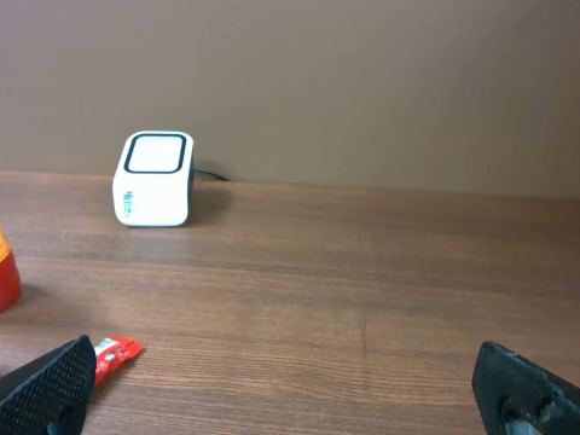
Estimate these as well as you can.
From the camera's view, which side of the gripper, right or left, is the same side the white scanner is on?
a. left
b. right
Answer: a.
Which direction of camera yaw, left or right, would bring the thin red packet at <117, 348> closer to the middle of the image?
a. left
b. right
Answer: a.
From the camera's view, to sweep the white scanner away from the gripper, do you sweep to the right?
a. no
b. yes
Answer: a.
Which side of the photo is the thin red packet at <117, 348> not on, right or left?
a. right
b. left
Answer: a.
